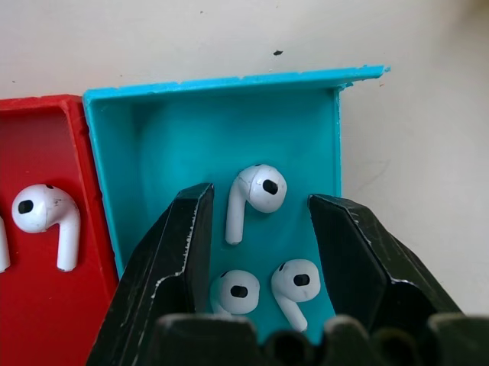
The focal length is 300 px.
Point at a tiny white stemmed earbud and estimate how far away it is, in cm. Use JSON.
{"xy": [260, 186], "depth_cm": 9.6}
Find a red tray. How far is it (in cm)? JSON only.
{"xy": [53, 309], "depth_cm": 10.8}
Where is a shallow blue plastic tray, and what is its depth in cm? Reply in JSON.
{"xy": [166, 137], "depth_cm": 10.1}
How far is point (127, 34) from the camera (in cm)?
9.6
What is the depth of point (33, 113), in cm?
9.4
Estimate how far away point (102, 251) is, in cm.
8.2
